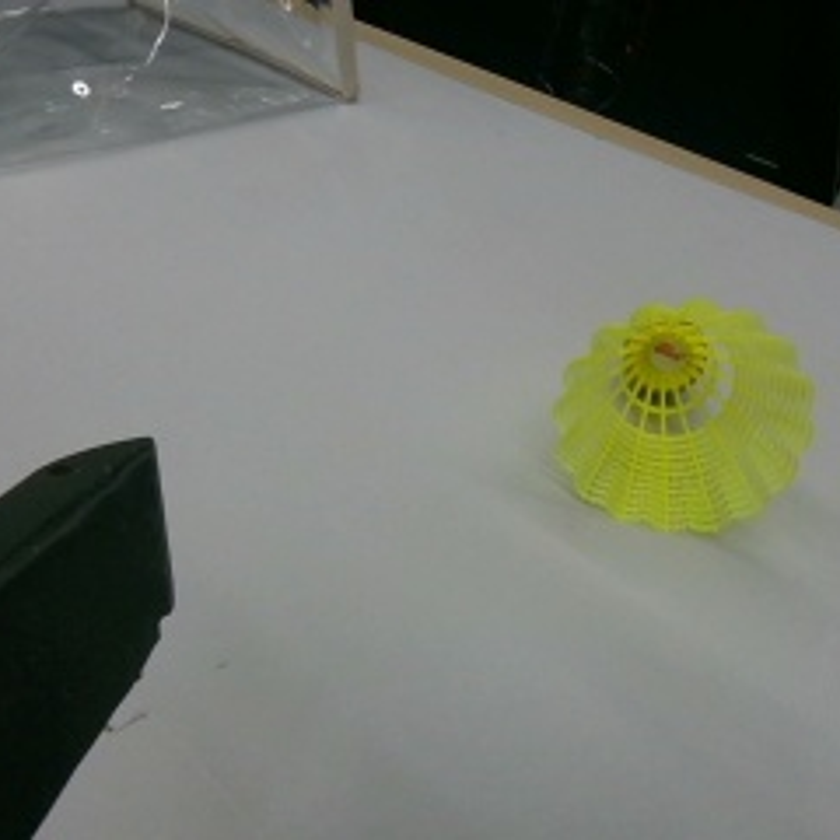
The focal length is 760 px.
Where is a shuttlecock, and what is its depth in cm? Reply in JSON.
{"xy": [684, 418], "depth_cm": 23.4}
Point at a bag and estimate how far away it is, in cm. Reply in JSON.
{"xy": [47, 68], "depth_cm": 39.4}
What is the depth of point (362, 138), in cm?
39.0
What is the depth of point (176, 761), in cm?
14.3
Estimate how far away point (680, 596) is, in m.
0.192
